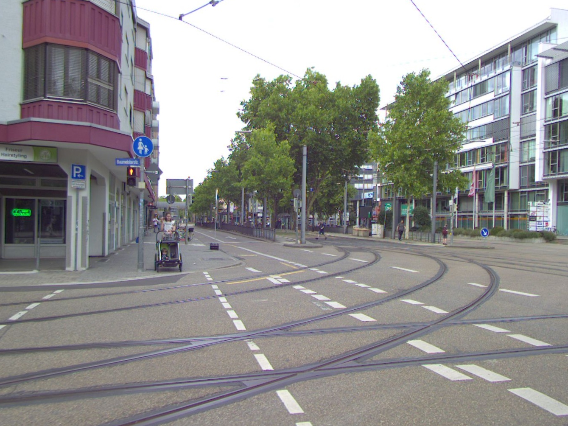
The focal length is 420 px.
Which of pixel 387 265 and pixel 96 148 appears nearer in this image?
pixel 96 148

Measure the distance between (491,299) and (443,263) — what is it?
7.33 meters

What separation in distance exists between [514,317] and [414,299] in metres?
1.70

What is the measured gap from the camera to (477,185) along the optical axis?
6446cm

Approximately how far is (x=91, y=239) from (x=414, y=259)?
1249 cm

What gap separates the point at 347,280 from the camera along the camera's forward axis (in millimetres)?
10393

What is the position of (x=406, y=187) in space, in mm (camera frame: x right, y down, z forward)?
(10588, -2139, 37392)

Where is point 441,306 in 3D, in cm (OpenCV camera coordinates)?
(288, 166, 789)

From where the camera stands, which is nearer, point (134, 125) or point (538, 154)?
point (134, 125)

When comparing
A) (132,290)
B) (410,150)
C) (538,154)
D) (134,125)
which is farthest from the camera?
(538,154)

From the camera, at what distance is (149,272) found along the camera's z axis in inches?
448

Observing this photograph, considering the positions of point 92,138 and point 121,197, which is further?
point 121,197

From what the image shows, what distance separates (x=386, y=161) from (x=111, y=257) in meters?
28.5

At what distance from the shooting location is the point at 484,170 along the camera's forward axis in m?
63.7

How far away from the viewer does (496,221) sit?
50748mm

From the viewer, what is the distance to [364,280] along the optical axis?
10.8 metres

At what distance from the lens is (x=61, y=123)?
1052 cm

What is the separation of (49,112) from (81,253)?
3879mm

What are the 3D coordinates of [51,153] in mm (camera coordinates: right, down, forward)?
(-6579, -1628, 11387)

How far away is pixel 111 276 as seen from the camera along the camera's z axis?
10.6 metres

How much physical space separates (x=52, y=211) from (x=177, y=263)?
6118 mm

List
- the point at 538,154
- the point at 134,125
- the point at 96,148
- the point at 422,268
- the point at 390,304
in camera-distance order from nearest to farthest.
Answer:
the point at 390,304, the point at 96,148, the point at 422,268, the point at 134,125, the point at 538,154

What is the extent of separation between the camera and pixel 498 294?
9.24 m
